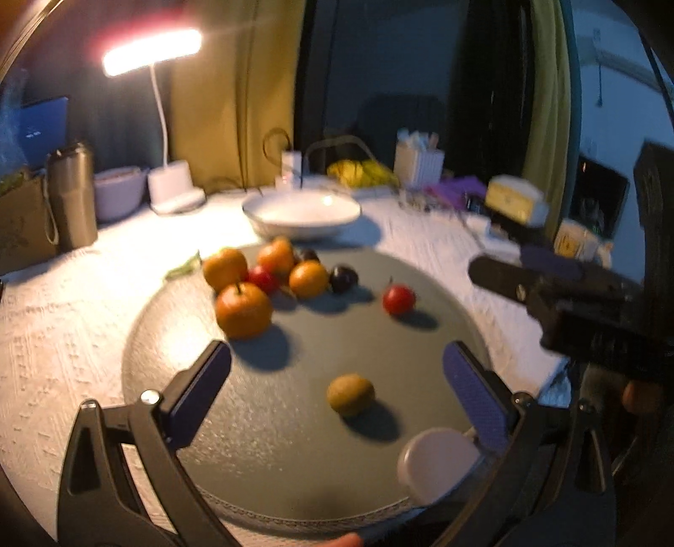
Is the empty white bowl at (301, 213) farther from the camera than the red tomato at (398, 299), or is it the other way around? The empty white bowl
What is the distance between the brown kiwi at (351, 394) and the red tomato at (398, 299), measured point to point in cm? 10.3 centimetres
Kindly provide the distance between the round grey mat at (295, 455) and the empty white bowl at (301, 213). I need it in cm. 35.5 centimetres
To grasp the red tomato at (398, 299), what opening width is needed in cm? 3.0 centimetres
